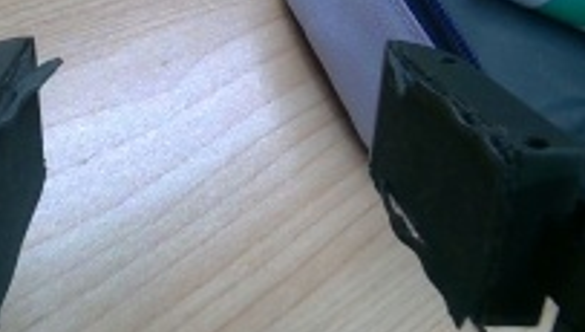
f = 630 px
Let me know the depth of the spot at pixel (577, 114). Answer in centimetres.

23.3 centimetres

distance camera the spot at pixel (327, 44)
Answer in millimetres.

191 millimetres

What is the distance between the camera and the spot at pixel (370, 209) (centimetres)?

18.8 centimetres

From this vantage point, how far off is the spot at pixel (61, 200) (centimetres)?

14.5 centimetres

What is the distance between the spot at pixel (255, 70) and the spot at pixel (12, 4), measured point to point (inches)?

2.9 inches

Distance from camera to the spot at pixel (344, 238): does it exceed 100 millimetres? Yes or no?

Yes

